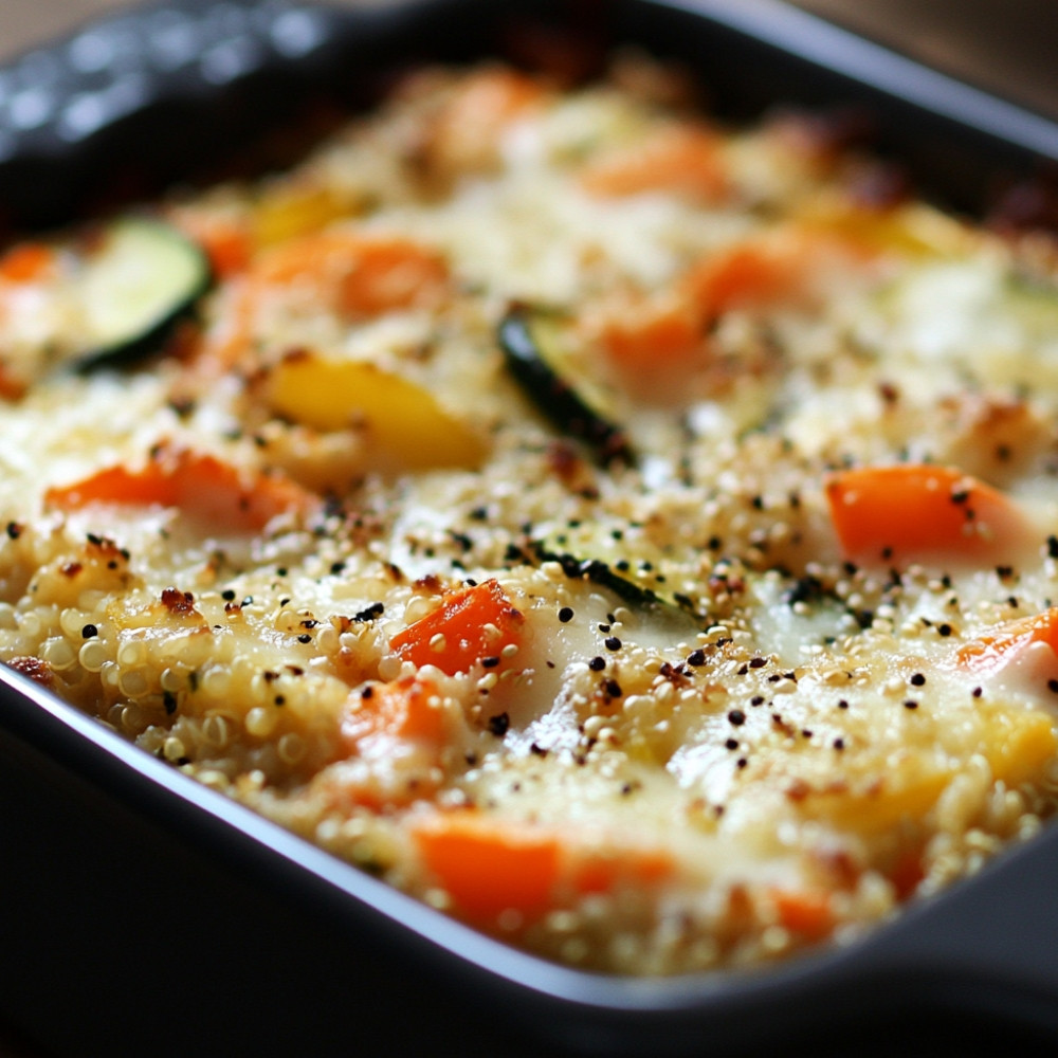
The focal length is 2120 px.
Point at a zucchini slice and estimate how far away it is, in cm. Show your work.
Location: (619, 578)
Edges: (539, 540), (704, 622)
Span in pixels = sqrt((704 - 539)**2 + (622 - 540)**2) = 184 px
Real span ~ 2.0 cm
Depth = focal length * real span / span in pixels = 2120 * 2.0 / 184 = 23.0 cm
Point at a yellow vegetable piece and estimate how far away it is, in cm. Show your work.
Location: (372, 411)
Edges: (273, 370), (482, 453)
Span in pixels = sqrt((482 - 273)**2 + (453 - 370)**2) = 225 px
Real span ~ 2.7 cm
Depth = focal length * real span / span in pixels = 2120 * 2.7 / 225 = 25.4 cm
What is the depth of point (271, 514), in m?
0.242
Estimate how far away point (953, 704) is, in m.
0.210
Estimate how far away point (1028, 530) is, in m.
0.236
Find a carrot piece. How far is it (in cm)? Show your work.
Location: (190, 489)
Edges: (49, 489), (317, 499)
Span in pixels = sqrt((317 - 49)**2 + (499 - 489)**2) = 268 px
Real span ~ 3.0 cm
Depth = focal length * real span / span in pixels = 2120 * 3.0 / 268 = 23.7 cm
